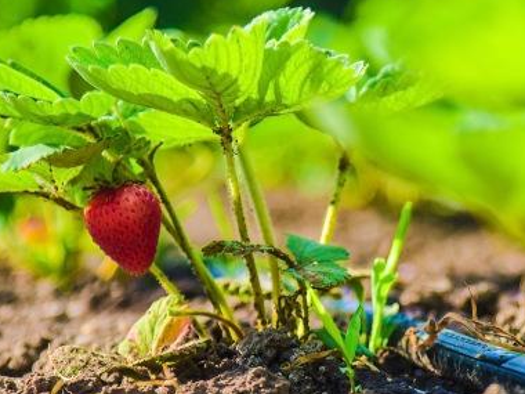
Input: For this image, determine the depth of the red strawberry at 125,226. No need to be exact.
Output: ~64 cm
Input: How far away from the viewer does the drip irrigation hose at 520,372 sit? No need to be exact.
Output: ~59 cm
Input: How long is the plant stem at 241,214 in actual size? No need to be exact.
Output: ~7 cm
